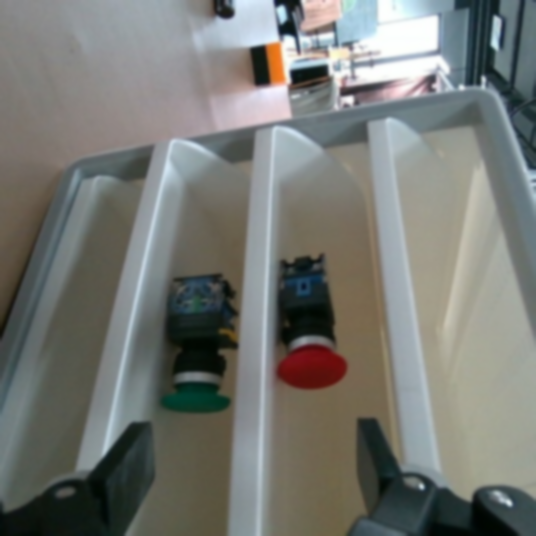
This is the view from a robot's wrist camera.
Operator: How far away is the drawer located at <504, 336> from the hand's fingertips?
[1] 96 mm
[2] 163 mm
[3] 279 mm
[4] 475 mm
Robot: [2] 163 mm
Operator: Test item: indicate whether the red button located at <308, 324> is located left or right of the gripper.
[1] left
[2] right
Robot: [2] right
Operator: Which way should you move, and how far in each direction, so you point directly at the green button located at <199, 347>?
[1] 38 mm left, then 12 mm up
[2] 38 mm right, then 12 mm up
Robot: [1] 38 mm left, then 12 mm up
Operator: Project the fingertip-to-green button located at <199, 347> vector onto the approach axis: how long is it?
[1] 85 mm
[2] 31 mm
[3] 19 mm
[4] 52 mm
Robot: [1] 85 mm
